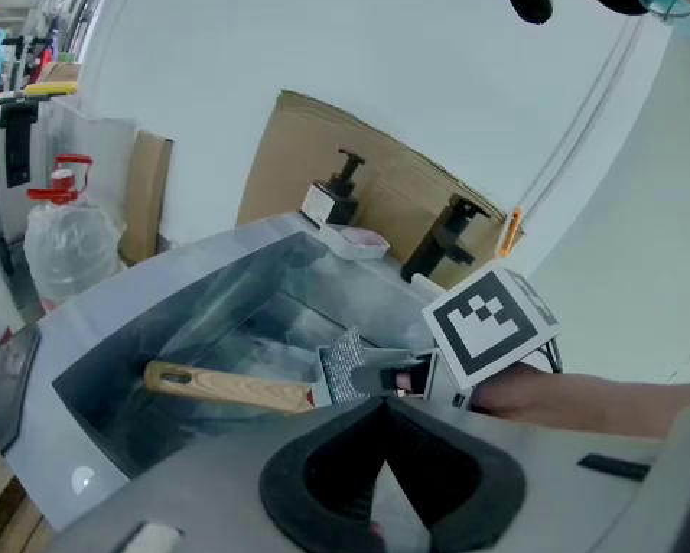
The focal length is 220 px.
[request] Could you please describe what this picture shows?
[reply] A wide-angle view shows a grey sink with a wooden-handled utensil in it, pump bottles and cardboard behind it, and a person's arm reaching in beside a black-and-white marker cube.
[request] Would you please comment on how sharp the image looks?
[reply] Somewhat soft and slightly blurry
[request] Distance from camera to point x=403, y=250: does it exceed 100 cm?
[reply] No
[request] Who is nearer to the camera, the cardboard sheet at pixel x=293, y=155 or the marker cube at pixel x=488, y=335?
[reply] marker cube
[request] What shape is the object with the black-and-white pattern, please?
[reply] A cube
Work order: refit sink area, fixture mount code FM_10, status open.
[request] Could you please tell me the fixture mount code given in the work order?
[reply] The fixture mount code is FM_10.
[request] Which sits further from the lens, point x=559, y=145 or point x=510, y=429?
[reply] point x=559, y=145
